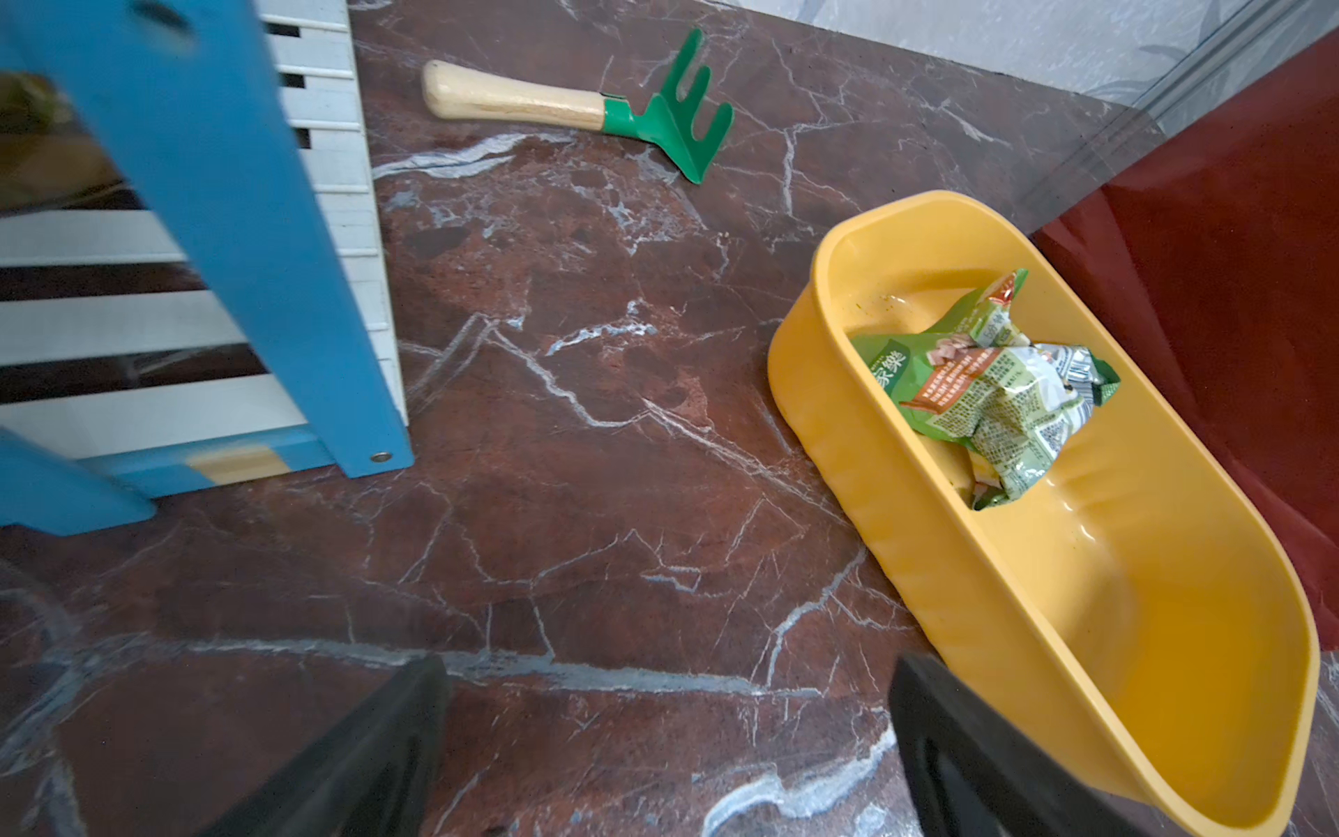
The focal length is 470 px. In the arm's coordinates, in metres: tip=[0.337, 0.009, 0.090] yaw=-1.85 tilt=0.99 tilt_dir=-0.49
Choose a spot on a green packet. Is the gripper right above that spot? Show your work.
Green packet: at (987, 390)
Going straight down, the gripper lands at: (596, 680)
Gap right in the image ≈ 0.163 m
Gap up in the image ≈ 0.110 m
Image right, in the arm's axes = (cos(yaw), sin(yaw)) = (cos(-1.85), sin(-1.85)) = (-0.276, -0.961)
Image up, in the arm's axes = (-sin(yaw), cos(yaw)) = (0.961, -0.276)
Move = gap right × image right + gap up × image up = 0.163 × (-0.276, -0.961) + 0.110 × (0.961, -0.276) = (0.061, -0.187) m
Goal = tip + move = (0.337, 0.009) + (0.061, -0.187) = (0.398, -0.178) m
Distance to move = √(0.061² + (-0.187)²) = 0.197 m
Lined up (within 0.02 m)? 0.197 ≥ 0.02, so no
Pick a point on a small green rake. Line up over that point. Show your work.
Small green rake: at (462, 94)
Going straight down, the gripper lands at: (596, 680)
Gap right in the image ≈ -0.086 m
Gap up in the image ≈ 0.229 m
Image right, in the arm's axes = (cos(yaw), sin(yaw)) = (cos(-1.85), sin(-1.85)) = (-0.276, -0.961)
Image up, in the arm's axes = (-sin(yaw), cos(yaw)) = (0.961, -0.276)
Move = gap right × image right + gap up × image up = -0.086 × (-0.276, -0.961) + 0.229 × (0.961, -0.276) = (0.244, 0.019) m
Goal = tip + move = (0.337, 0.009) + (0.244, 0.019) = (0.581, 0.028) m
Distance to move = √(0.244² + 0.019²) = 0.245 m
Already lined up (within 0.02 m)? 0.245 ≥ 0.02, so no
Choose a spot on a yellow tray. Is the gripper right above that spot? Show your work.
Yellow tray: at (1109, 602)
Going straight down, the gripper lands at: (596, 680)
Gap right in the image ≈ 0.271 m
Gap up in the image ≈ 0.034 m
Image right, in the arm's axes = (cos(yaw), sin(yaw)) = (cos(-1.85), sin(-1.85)) = (-0.276, -0.961)
Image up, in the arm's axes = (-sin(yaw), cos(yaw)) = (0.961, -0.276)
Move = gap right × image right + gap up × image up = 0.271 × (-0.276, -0.961) + 0.034 × (0.961, -0.276) = (-0.042, -0.270) m
Goal = tip + move = (0.337, 0.009) + (-0.042, -0.270) = (0.295, -0.261) m
Distance to move = √((-0.042)² + (-0.270)²) = 0.273 m
Lined up (within 0.02 m)? 0.273 ≥ 0.02, so no
